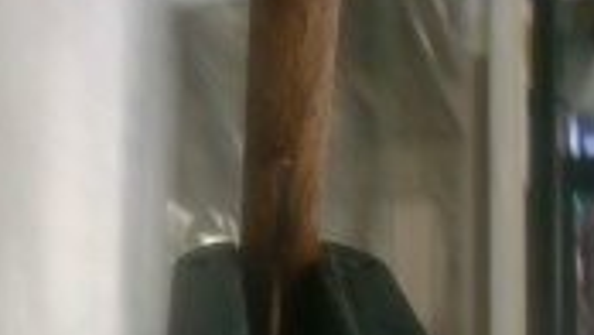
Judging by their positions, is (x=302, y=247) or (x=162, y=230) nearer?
(x=302, y=247)

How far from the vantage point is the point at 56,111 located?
0.650 ft

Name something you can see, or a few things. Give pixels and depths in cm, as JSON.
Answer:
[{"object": "handle", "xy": [298, 32], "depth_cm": 7.9}]

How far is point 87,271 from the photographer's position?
20.5 cm

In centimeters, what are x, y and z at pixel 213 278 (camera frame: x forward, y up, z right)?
(8.9, -1.4, -1.0)

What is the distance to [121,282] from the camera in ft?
0.734

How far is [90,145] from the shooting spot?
21.3 cm

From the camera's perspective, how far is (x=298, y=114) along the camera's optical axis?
0.082 meters

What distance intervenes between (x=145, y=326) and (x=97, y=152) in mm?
61

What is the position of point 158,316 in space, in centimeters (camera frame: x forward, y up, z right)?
(24.5, -5.0, -4.7)

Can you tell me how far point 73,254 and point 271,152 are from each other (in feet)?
0.438

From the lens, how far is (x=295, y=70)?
0.080 m

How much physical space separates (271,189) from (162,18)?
190 mm

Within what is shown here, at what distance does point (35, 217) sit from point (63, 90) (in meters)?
0.037

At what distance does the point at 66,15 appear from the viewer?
205 mm

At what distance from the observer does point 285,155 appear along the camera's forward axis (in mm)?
83
